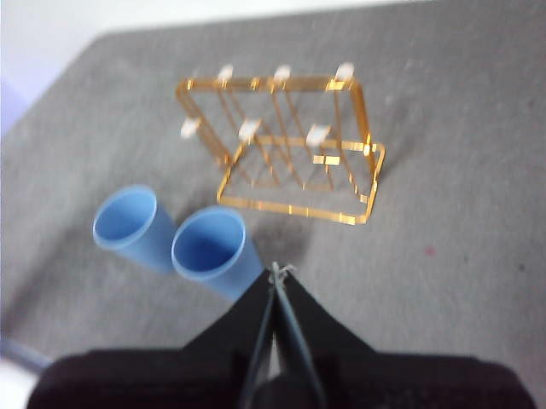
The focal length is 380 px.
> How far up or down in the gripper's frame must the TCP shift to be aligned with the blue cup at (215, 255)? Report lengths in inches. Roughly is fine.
6 inches down.
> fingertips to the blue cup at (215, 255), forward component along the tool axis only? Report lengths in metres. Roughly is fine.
0.30 metres.
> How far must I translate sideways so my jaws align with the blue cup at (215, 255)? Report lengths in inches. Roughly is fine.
3 inches left.
